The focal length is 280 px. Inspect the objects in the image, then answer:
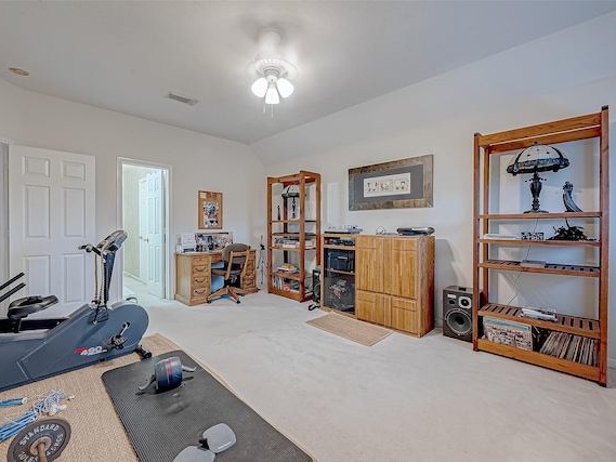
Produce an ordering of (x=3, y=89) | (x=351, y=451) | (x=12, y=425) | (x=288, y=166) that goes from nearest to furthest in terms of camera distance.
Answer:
(x=12, y=425) → (x=351, y=451) → (x=3, y=89) → (x=288, y=166)

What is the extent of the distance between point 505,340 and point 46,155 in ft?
17.5

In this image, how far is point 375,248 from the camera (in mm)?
3544

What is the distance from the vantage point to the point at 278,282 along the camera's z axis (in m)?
5.01

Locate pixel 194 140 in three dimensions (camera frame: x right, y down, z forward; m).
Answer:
(-1.96, -1.56, 4.81)

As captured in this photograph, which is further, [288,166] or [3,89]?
[288,166]

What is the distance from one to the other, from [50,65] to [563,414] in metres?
5.13

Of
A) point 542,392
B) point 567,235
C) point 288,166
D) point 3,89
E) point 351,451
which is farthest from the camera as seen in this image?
point 288,166

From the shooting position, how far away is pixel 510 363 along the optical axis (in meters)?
2.56

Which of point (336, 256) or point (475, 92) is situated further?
point (336, 256)

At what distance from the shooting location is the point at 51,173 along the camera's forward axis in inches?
132

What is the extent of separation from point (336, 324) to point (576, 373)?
6.99 ft

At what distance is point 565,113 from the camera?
2.75 meters

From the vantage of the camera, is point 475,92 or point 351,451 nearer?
point 351,451

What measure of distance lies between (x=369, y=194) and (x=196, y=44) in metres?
2.79

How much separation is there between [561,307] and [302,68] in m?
3.39

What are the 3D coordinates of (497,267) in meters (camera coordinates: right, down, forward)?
(1.72, 0.34, 2.66)

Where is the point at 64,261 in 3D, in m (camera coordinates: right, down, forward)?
(-3.04, 0.38, 3.43)

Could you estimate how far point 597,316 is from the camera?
2603 millimetres

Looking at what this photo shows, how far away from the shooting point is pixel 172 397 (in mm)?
1287

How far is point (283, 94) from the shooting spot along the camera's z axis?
265 cm

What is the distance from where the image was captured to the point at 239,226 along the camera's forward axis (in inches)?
216

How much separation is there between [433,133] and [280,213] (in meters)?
2.95
